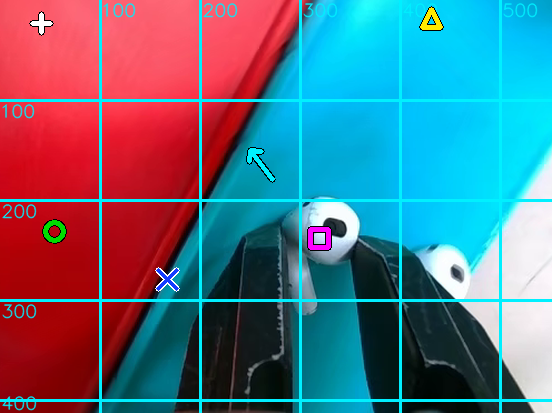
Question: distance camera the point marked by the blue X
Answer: That's 9.6 centimeters.

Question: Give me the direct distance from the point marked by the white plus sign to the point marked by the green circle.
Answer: My estimate is 4.2 centimeters.

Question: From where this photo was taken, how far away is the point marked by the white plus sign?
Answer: 8.8 centimeters from the camera.

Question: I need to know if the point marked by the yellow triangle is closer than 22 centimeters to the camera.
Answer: Yep

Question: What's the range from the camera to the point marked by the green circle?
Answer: The point marked by the green circle sits about 9.4 centimeters away.

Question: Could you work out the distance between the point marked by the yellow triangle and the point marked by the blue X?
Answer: 8.7 centimeters or so.

